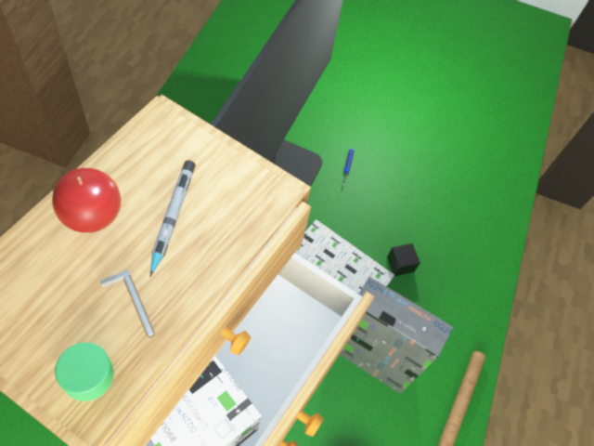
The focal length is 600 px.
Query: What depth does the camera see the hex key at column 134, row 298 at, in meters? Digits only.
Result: 0.592
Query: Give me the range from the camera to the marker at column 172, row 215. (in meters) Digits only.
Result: 0.635
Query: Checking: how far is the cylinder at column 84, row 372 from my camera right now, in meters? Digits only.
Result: 0.531
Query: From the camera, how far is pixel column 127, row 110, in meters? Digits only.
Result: 2.413
